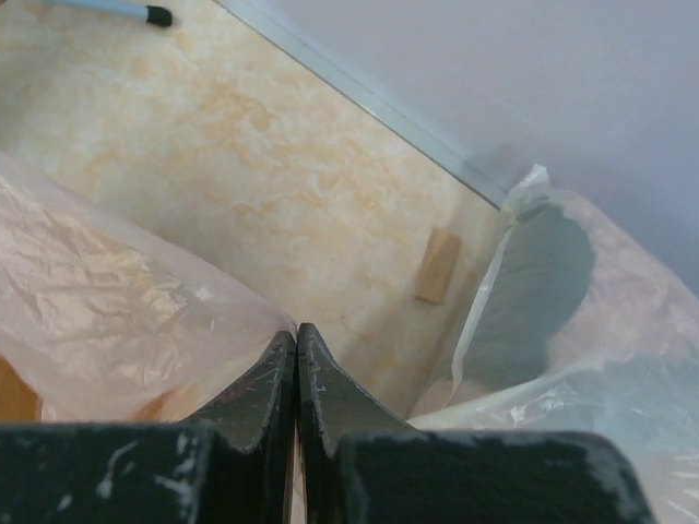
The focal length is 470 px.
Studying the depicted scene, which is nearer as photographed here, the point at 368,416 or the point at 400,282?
the point at 368,416

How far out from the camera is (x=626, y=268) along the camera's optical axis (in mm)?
345

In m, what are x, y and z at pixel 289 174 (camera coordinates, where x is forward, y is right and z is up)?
(0.502, -0.064, 0.094)

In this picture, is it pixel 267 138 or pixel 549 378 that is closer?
pixel 549 378

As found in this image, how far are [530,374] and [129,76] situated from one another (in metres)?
0.473

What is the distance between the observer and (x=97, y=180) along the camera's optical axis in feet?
1.495

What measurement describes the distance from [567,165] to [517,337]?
0.225 meters

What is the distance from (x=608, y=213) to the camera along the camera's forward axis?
1.673 ft

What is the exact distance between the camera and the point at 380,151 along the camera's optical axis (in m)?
0.530

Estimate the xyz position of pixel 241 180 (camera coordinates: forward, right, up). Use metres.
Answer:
(0.489, -0.113, 0.085)

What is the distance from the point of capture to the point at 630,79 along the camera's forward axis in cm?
37.6

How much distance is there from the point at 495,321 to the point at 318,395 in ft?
1.020

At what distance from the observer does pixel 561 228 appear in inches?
14.96

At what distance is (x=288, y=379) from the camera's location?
0.328 feet

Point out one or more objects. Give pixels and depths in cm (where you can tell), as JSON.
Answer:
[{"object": "pink film", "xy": [33, 284]}, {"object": "wooden block", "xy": [438, 265], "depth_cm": 51.3}]

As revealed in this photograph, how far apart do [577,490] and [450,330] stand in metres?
0.489

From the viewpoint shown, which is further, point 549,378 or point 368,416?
point 549,378

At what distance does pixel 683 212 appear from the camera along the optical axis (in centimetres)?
45.4
